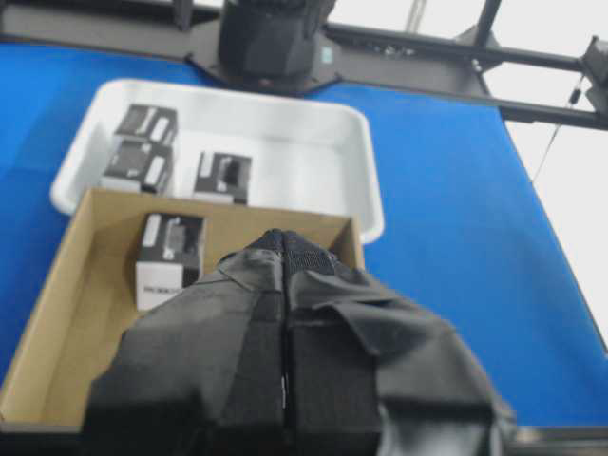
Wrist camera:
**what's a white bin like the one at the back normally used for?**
holding and sorting items

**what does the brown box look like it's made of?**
it looks like it's made of cardboard.

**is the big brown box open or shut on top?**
open

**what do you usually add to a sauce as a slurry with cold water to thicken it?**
cornstarch

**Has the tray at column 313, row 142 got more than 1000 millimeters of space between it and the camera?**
Nope.

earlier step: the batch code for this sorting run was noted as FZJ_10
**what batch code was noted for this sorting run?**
FZJ_10

